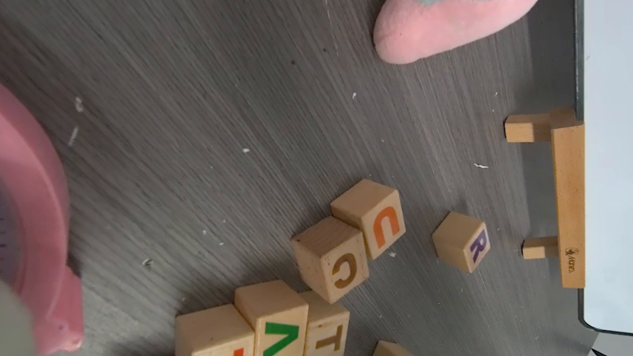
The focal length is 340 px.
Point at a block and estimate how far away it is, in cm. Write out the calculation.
Pixel: (368, 206)
Opposite edges: (351, 188), (396, 239)
Size in pixels = √((396 − 351)² + (239 − 188)²) = 68 px
Actual size ≈ 3.8 cm
Depth = focal length × actual size ÷ size in pixels = 340 × 3.8 ÷ 68 = 19.0 cm
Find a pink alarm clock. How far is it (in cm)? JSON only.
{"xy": [6, 170], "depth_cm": 8.7}
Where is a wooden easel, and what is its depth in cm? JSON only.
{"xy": [555, 126], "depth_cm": 25.7}
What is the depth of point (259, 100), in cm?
16.3
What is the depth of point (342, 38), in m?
0.182
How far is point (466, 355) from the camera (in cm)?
36.4
